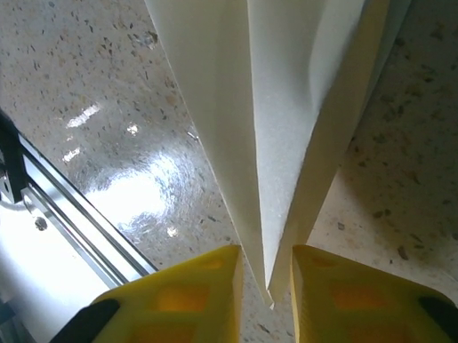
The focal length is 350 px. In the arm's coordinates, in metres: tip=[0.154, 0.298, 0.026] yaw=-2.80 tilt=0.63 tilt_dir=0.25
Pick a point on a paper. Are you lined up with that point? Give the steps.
Paper: pixel (258, 1)
Going straight down, the gripper lands at: (269, 259)
Error right in the picture ≈ -0.005 m
Error up in the picture ≈ 0.066 m
Picture right, in the arm's axes = (cos(yaw), sin(yaw)) = (cos(-2.80), sin(-2.80)) = (-0.942, -0.335)
Picture up, in the arm's axes = (-sin(yaw), cos(yaw)) = (0.335, -0.942)
Move = error right · picture right + error up · picture up = -0.005 · (-0.942, -0.335) + 0.066 · (0.335, -0.942) = (0.027, -0.060) m
Target = tip + move = (0.154, 0.298) + (0.027, -0.060) = (0.181, 0.238) m
Length of the move = √(0.027² + (-0.060)²) = 0.066 m
Lined up (within 0.02 m)? 0.066 ≥ 0.02, so no
